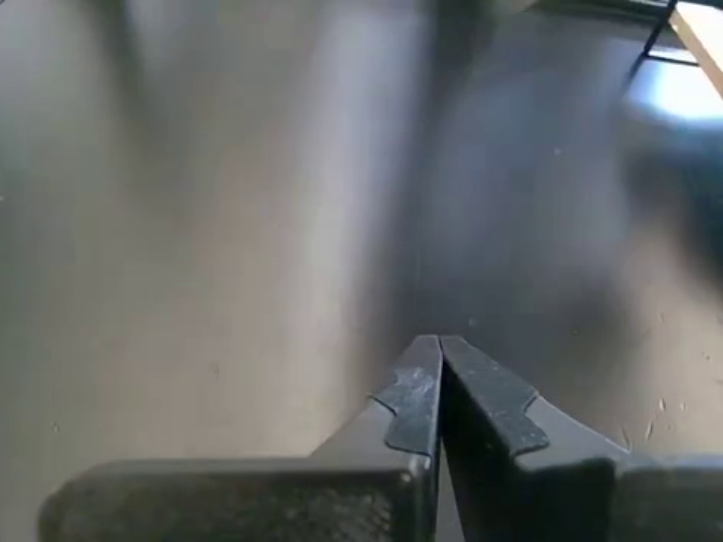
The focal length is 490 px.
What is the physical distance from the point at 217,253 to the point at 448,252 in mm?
117

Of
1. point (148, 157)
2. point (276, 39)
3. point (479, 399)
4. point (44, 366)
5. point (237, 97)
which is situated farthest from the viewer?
point (276, 39)

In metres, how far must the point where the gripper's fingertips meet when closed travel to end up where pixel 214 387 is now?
0.127

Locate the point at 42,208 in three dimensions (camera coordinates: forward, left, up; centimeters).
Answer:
(25.2, 15.6, 3.1)

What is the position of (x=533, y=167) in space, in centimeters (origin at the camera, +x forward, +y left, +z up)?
(31.3, -11.3, 6.7)

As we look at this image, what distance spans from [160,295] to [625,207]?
0.895 ft

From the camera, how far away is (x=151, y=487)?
0.116ft

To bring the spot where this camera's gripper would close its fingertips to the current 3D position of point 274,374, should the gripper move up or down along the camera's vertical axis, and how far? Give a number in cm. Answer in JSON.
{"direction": "down", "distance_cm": 2.4}

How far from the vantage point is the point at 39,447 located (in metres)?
0.185

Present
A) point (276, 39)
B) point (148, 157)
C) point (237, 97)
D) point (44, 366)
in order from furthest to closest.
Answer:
point (276, 39)
point (237, 97)
point (148, 157)
point (44, 366)

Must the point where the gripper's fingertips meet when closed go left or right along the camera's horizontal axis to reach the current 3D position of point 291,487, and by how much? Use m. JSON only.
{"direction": "left", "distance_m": 0.024}

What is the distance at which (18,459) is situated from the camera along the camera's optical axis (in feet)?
0.598

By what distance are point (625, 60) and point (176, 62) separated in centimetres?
37.0

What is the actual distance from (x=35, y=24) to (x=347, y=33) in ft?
0.702

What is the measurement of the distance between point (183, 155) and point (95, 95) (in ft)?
0.253

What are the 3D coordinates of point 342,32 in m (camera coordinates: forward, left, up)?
(0.388, 0.014, 0.188)

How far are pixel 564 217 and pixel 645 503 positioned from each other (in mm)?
277

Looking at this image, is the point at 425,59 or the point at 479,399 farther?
the point at 425,59

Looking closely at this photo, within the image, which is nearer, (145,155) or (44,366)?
(44,366)

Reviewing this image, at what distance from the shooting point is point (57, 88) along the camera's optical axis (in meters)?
0.308

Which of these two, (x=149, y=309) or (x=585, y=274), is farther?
(x=585, y=274)

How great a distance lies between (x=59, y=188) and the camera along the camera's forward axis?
10.25 inches

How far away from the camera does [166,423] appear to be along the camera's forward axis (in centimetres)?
19.4

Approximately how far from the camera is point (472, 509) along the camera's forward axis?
7.7cm

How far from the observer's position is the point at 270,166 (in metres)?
0.286

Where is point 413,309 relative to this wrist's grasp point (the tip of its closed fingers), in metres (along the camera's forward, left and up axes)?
(0.128, -0.007, 0.001)

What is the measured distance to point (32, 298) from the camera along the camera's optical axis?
0.221m
